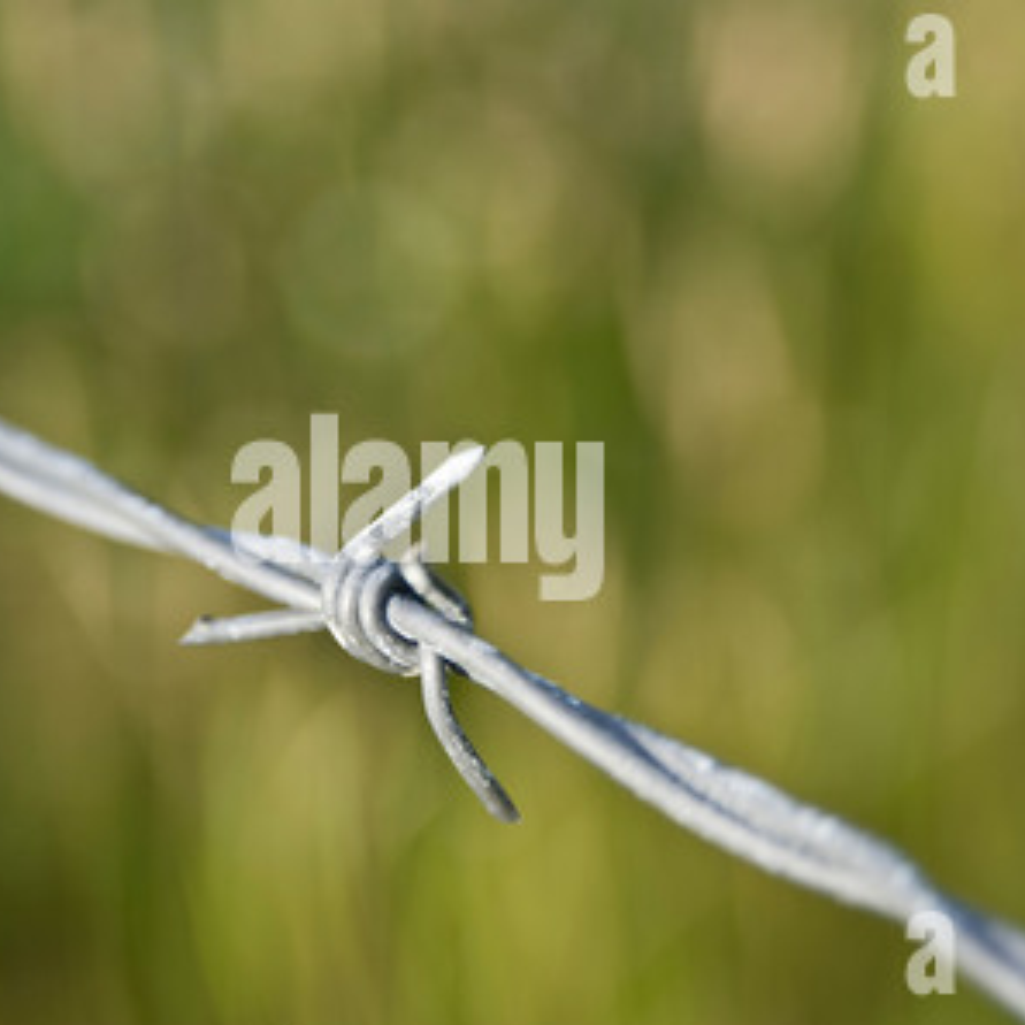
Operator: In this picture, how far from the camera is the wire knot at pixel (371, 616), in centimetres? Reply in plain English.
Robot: The z-distance from the camera to the wire knot at pixel (371, 616) is 19.2 cm.
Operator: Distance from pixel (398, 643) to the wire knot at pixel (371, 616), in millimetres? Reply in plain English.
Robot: The segment joining the wire knot at pixel (371, 616) and pixel (398, 643) has a length of 4 mm.
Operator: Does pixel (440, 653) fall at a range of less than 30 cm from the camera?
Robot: Yes.
